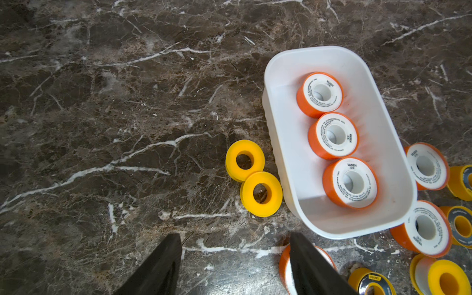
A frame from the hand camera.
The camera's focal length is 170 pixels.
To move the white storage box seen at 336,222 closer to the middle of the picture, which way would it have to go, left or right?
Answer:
left
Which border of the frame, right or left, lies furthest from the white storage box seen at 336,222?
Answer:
left
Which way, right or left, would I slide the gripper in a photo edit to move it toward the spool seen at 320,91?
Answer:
right
